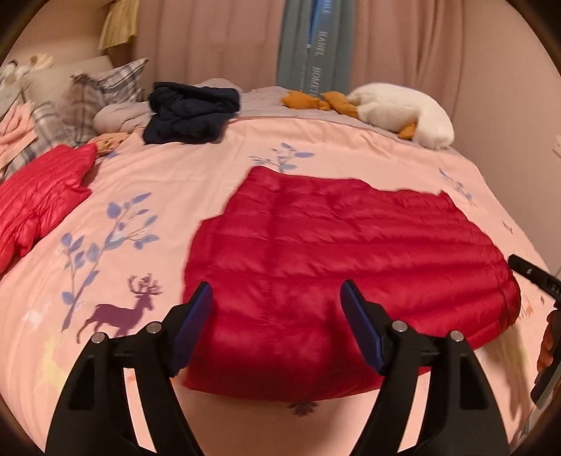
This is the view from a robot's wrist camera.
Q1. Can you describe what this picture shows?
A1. Black grippers reach toward a shiny red quilted garment spread on a pale pink printed bed, with a dark garment, a white plush toy and pillows around it and curtains behind.

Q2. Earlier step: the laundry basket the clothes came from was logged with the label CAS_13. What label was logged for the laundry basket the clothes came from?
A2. CAS_13

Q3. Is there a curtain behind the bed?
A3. Yes, there is.

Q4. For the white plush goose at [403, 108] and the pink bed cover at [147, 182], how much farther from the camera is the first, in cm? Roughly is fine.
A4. approximately 24 centimeters

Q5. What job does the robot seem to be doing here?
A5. It seems to be folding or laying out a red garment on a bed.

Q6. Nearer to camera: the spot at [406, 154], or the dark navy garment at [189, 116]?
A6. the dark navy garment at [189, 116]

